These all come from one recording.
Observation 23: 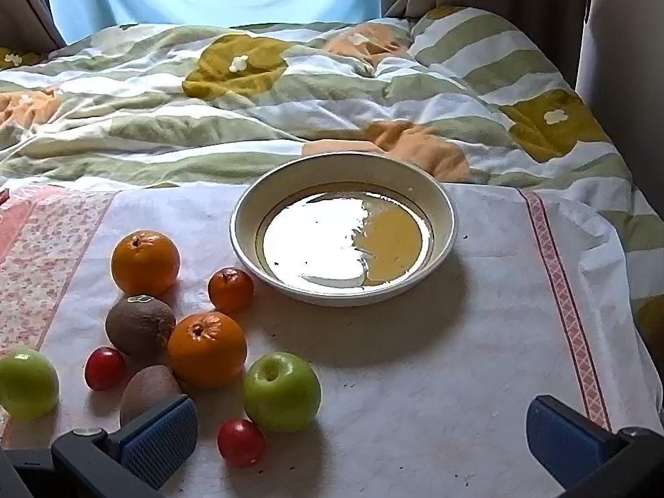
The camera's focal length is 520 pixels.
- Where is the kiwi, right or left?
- Left.
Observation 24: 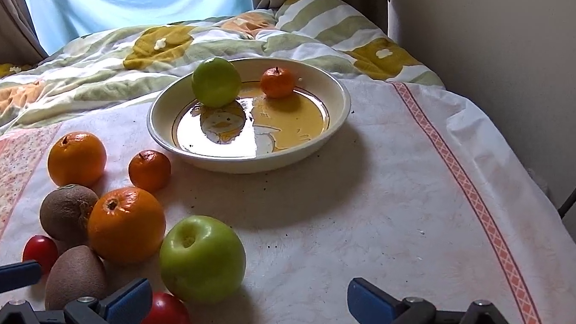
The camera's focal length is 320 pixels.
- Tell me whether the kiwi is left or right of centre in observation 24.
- Left.
